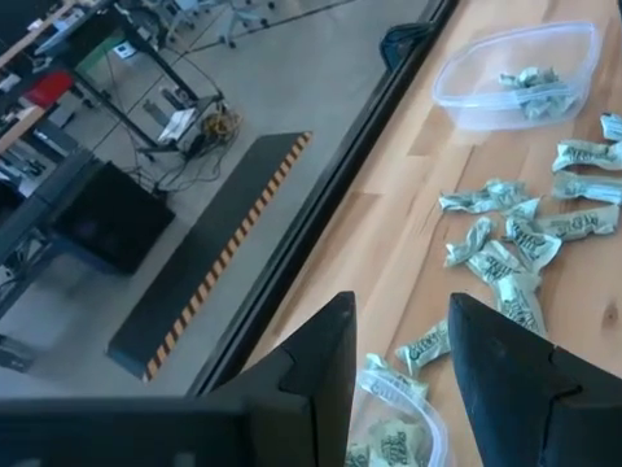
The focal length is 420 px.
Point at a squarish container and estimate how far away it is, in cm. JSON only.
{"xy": [559, 46], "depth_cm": 41.7}
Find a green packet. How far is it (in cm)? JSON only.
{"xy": [578, 153], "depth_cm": 33.3}
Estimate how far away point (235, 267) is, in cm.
200.6
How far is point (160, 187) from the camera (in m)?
2.763
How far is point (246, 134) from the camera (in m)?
2.762
